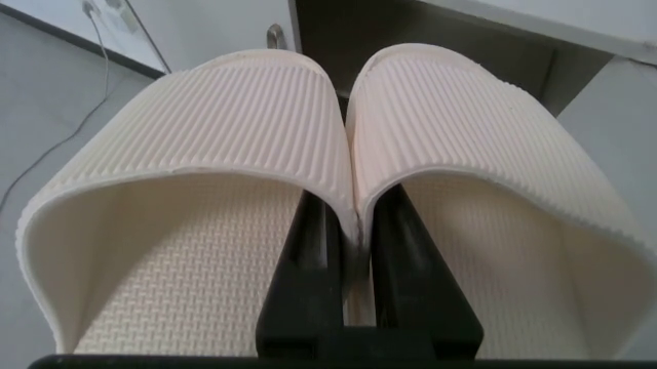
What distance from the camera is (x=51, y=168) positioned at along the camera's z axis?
1117mm
